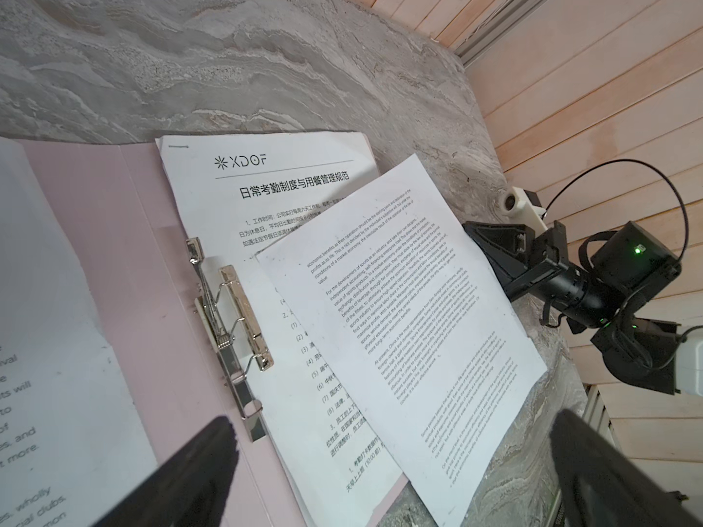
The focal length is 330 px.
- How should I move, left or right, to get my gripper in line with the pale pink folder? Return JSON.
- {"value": "left"}
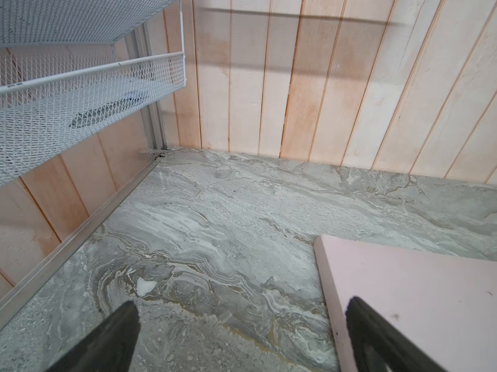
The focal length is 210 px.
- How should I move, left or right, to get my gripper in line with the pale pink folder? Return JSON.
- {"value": "right"}
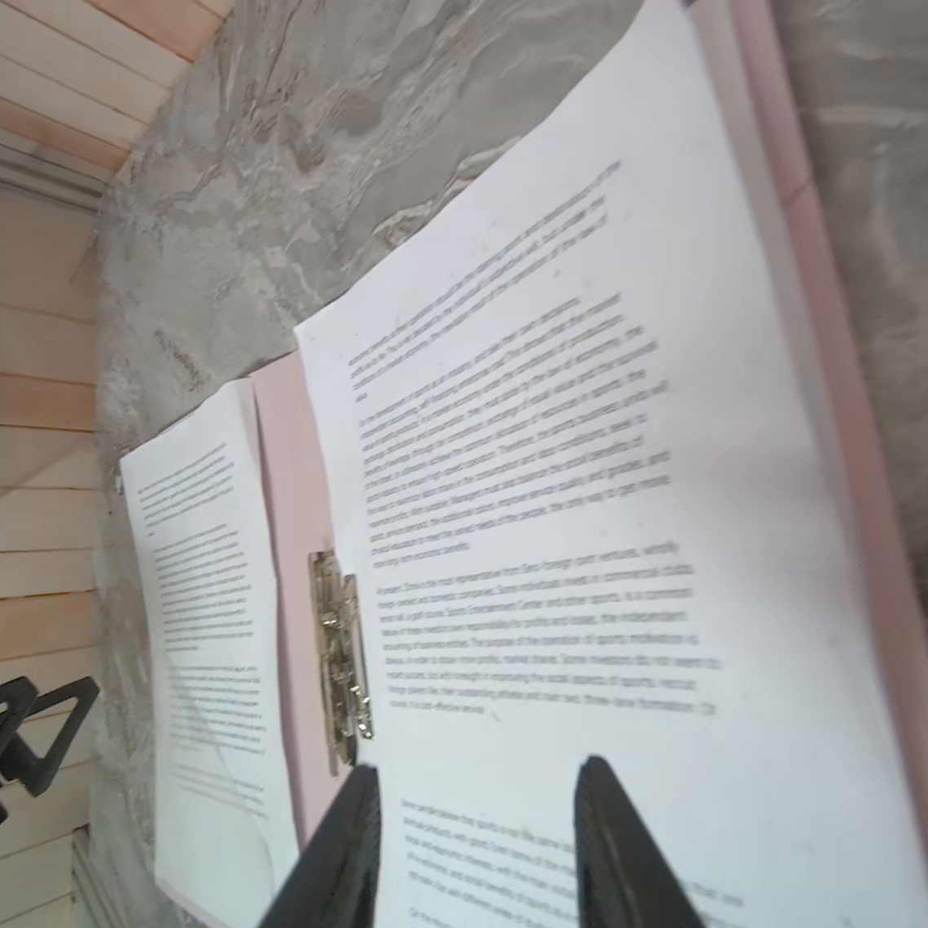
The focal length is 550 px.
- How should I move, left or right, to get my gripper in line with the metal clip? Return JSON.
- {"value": "left"}
